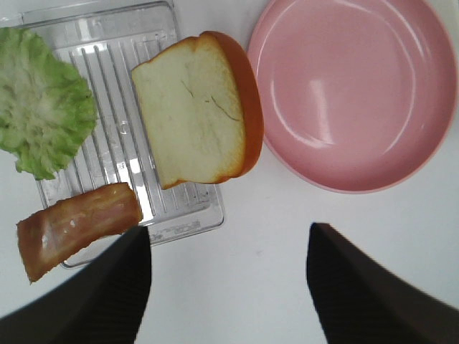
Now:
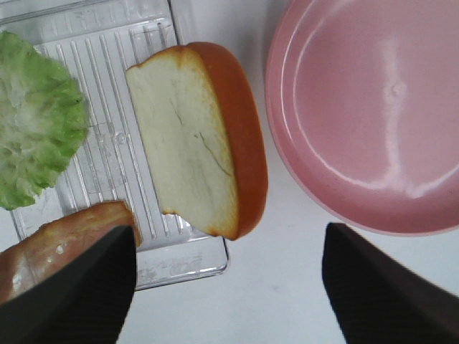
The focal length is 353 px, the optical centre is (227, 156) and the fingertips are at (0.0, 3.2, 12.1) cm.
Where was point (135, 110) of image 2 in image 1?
[138, 102]
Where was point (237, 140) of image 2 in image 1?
[244, 93]
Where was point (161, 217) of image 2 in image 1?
[160, 195]
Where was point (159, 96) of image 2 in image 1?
[170, 80]
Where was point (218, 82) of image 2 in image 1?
[229, 54]
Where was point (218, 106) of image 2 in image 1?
[230, 70]
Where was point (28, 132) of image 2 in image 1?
[47, 120]
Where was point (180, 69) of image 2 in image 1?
[194, 53]
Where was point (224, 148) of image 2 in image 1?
[234, 101]
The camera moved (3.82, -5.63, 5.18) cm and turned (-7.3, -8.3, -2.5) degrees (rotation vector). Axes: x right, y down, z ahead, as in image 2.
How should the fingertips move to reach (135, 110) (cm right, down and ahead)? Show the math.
Match in image 1: (138, 102)
Lens distortion: small
With the camera's turn undone = (138, 102) rotated by (7.3, 8.3, 2.5) degrees = (193, 54)
Shift in x = 193 − 135 = 58 px
Pixels from centre = 193 − 227 = -34 px
Depth = (focal length × move right − pixels from centre × move ahead) ÷ shift = (353 × 3.82 − (-34) × 5.18) ÷ 58 = (1348.46 − (-176.12)) ÷ 58 = 1524.58 ÷ 58 = 26.3 cm
Right of the camera = (x − centre x) × depth ÷ focal length = (135 − 227) × 26.3 ÷ 353 = -6.9 cm
Down from the camera = (y − centre y) × depth ÷ focal length = (110 − 156) × 26.3 ÷ 353 = -3.4 cm
From the fingertips = (right, down, depth) − fingertips = (-6.9, -3.4, 26.3) − (0.0, 3.2, 12.1) = (-6.9, -6.6, 14.2) cm
Between the fingers? no
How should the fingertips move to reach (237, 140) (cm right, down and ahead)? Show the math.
Match in image 1: (244, 93)
Lens distortion: small
With the camera's turn undone = (244, 93) rotated by (7.3, 8.3, 2.5) degrees = (301, 46)
Shift in y = 46 − 140 = -94 px
Pixels from centre = 46 − 156 = -110 px
Depth = (focal length × move down − pixels from centre × move ahead) ÷ shift = (353 × (-5.63) − (-110) × 5.18) ÷ (-94) = (-1987.39 − (-569.8)) ÷ (-94) = -1417.59 ÷ (-94) = 15.1 cm
Right of the camera = (x − centre x) × depth ÷ focal length = (237 − 227) × 15.1 ÷ 353 = 0.4 cm
Down from the camera = (y − centre y) × depth ÷ focal length = (140 − 156) × 15.1 ÷ 353 = -0.7 cm
From the fingertips = (right, down, depth) − fingertips = (0.4, -0.7, 15.1) − (0.0, 3.2, 12.1) = (0.4, -3.9, 3.0) cm
Between the fingers? no
